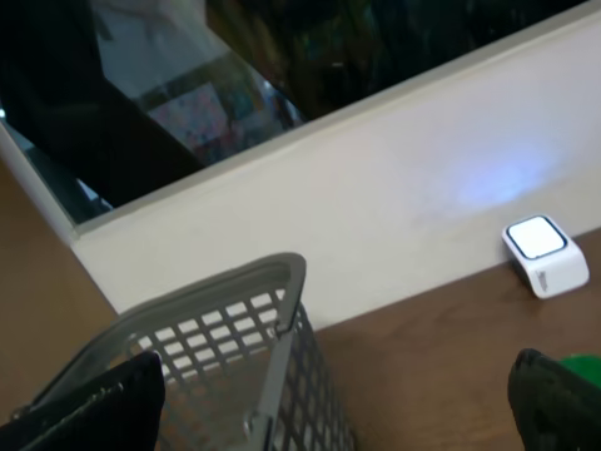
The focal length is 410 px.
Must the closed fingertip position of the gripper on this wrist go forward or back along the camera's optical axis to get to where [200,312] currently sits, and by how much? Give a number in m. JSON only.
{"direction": "forward", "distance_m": 0.423}

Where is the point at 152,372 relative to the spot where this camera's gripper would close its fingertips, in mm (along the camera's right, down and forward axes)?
(-41, 1, 2)

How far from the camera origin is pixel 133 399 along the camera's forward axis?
88 mm

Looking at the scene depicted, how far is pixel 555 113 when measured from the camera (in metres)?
0.643

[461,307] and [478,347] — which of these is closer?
[478,347]

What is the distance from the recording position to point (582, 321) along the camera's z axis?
0.539 metres

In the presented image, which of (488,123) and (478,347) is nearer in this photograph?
(478,347)

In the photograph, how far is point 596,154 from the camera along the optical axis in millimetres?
658

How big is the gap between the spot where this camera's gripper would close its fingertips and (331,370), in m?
0.635

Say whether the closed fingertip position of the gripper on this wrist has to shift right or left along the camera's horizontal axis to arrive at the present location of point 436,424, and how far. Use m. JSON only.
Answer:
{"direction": "right", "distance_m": 0.167}

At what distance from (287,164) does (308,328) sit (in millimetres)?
352

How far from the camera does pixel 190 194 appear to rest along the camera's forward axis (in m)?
0.748

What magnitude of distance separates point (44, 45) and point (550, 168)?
0.874m

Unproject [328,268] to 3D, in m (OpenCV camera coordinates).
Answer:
(0.055, 0.082, 0.775)

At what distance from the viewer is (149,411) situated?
0.312ft

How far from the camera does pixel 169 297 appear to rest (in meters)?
0.524

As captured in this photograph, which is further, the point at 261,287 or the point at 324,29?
the point at 324,29

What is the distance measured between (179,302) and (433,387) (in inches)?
14.32

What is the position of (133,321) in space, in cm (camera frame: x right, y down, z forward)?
(-20.9, 12.0, 52.8)

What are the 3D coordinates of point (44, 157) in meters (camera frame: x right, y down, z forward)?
(-0.461, -0.124, 0.769)

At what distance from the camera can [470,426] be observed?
48.1cm

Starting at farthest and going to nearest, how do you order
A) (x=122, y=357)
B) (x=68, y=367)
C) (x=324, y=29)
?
1. (x=324, y=29)
2. (x=122, y=357)
3. (x=68, y=367)

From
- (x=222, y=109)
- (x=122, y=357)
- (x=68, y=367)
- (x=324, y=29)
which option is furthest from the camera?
(x=222, y=109)

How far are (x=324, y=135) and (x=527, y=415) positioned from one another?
0.639 m

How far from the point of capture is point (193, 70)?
688mm

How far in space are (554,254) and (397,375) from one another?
12.00 inches

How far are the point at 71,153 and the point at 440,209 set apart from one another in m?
0.672
